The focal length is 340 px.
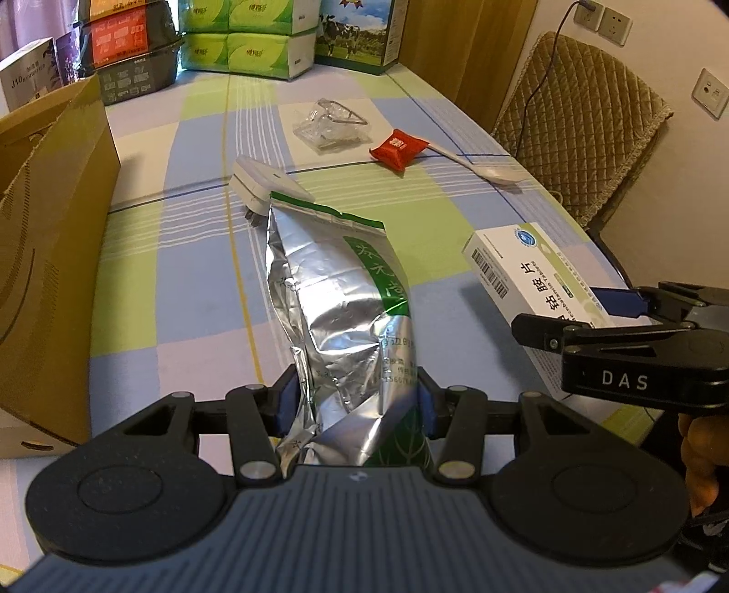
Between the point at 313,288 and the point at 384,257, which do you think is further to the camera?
the point at 384,257

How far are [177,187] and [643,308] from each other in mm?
422

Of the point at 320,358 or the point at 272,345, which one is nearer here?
the point at 320,358

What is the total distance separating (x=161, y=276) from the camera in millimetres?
245

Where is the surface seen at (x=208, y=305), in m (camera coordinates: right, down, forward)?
(-0.111, 0.012, 0.235)

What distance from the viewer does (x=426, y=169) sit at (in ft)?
1.224

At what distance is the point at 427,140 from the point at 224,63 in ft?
1.330

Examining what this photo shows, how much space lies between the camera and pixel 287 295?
15.1 centimetres

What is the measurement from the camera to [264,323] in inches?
9.18

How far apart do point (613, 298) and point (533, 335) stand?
0.084 m

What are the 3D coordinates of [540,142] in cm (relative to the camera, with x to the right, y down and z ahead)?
(48.7, -39.5, 75.5)

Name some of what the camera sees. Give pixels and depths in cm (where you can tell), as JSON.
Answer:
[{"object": "table", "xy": [182, 283], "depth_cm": 24.4}, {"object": "quilted chair", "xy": [578, 128], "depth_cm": 63.6}, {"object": "clear plastic packet", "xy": [329, 124]}, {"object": "open cardboard box", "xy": [49, 238]}, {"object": "white spoon", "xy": [488, 168], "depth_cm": 38.1}, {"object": "red sachet", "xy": [399, 145], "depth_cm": 35.6}]

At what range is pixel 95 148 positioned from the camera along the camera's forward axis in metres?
0.239

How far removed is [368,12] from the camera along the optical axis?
1.468ft

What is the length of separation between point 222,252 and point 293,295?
5.87 inches

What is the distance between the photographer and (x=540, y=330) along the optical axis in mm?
163

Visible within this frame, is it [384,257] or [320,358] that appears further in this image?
[384,257]

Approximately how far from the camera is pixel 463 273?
0.931 feet
